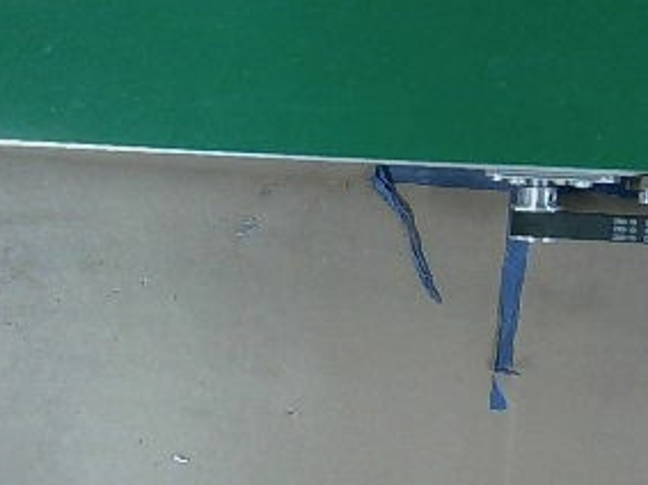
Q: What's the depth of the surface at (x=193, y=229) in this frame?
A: 46.8 centimetres, roughly.
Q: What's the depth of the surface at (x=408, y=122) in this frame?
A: 38.9 centimetres, roughly.
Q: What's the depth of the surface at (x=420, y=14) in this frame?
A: 38.7 centimetres, roughly.
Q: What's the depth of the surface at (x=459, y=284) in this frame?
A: 46.1 centimetres, roughly.
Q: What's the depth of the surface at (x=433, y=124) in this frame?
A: 38.8 centimetres, roughly.
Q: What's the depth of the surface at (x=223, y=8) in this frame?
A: 39.2 centimetres, roughly.
